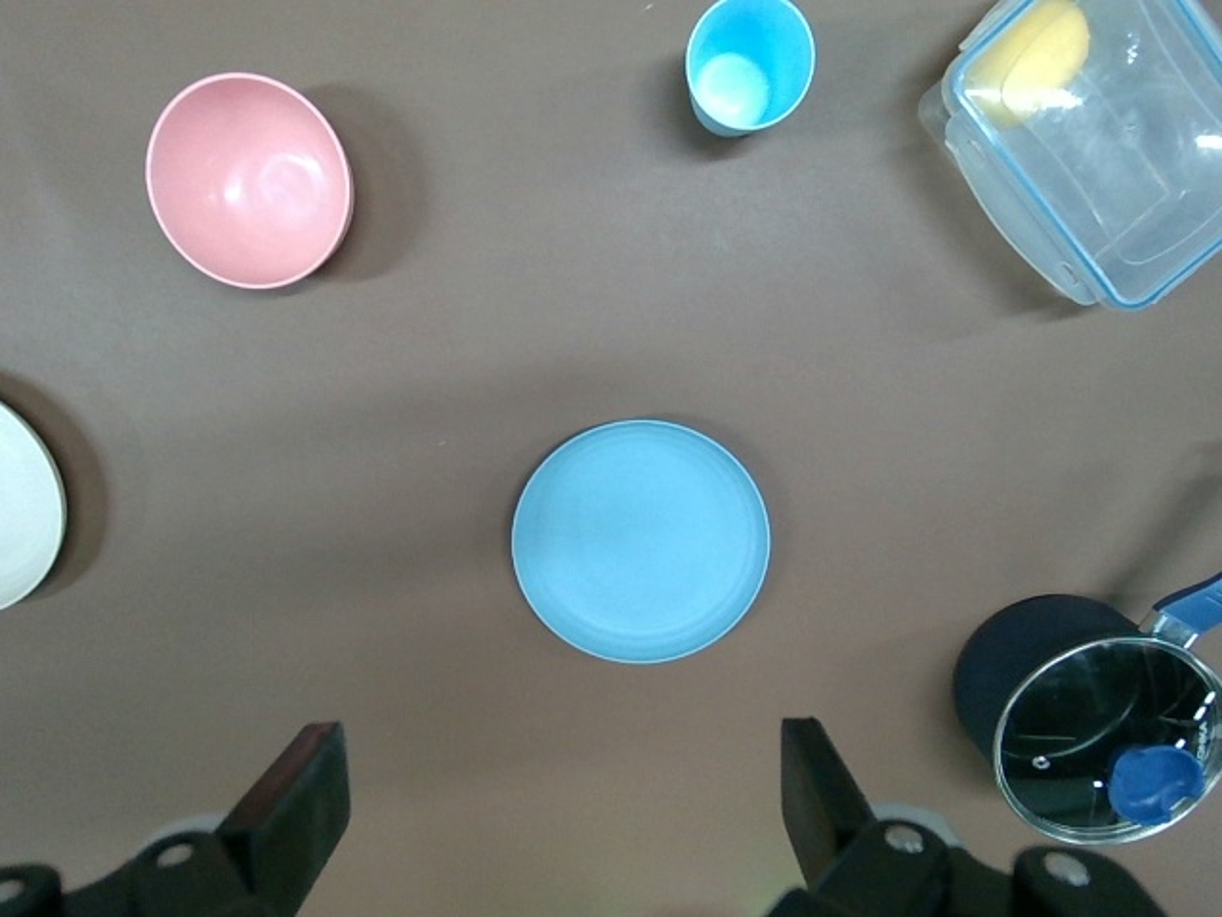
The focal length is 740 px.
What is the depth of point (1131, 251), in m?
0.476
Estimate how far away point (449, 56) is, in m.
0.516
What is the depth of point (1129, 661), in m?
0.554
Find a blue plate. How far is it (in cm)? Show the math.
Location: (640, 541)
Opposite edges: (510, 542), (770, 542)
Span in pixels = 770 − 510 = 260 px
True span ≈ 20.5 cm
Distance from the camera = focal length × true span ÷ span in pixels = 740 × 20.5 ÷ 260 = 58.3 cm
